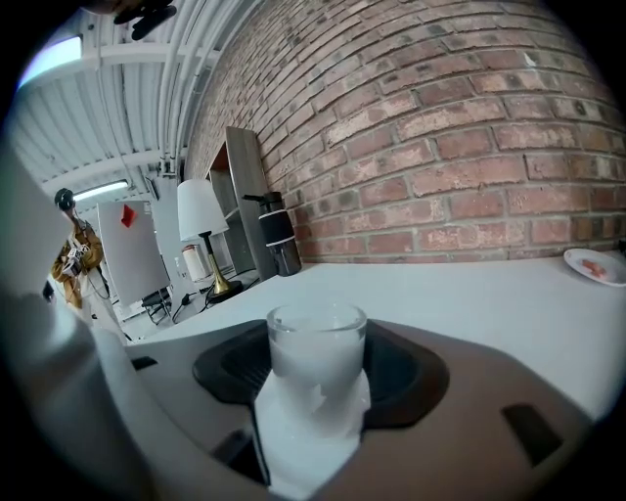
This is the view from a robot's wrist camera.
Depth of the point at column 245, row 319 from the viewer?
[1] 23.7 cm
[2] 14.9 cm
[1] 23.7 cm

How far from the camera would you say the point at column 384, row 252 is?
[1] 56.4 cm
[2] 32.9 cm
[2] 32.9 cm

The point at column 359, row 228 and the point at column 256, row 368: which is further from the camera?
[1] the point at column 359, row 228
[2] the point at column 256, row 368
[1] the point at column 359, row 228

